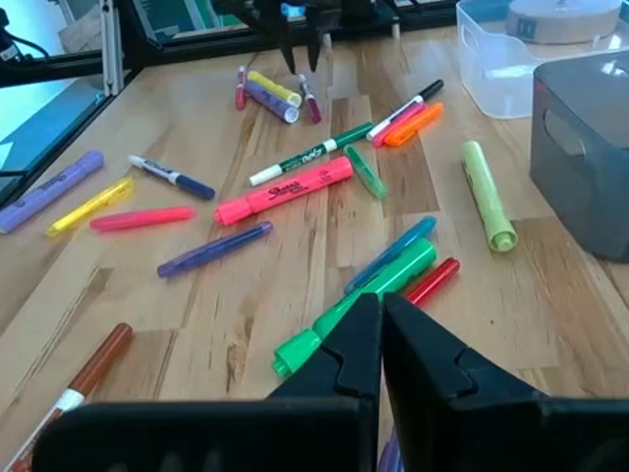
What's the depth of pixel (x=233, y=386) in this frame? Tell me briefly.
Close to 23.9 centimeters.
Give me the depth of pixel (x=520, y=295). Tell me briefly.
Maybe 24.8 centimeters.
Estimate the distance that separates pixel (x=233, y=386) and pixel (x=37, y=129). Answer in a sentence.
That's roughly 50.2 centimeters.
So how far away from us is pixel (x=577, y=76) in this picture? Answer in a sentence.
It's 30.1 centimeters away.
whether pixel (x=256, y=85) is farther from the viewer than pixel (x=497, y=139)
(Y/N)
Y
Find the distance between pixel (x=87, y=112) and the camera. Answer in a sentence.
The camera is 59.5 centimeters from pixel (x=87, y=112).
